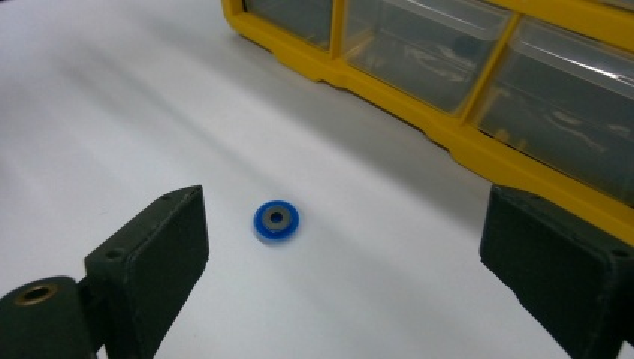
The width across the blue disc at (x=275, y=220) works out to 1.1 in.
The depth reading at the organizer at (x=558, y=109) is 7.6 in.
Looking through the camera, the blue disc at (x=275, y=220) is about 8.2 in away.
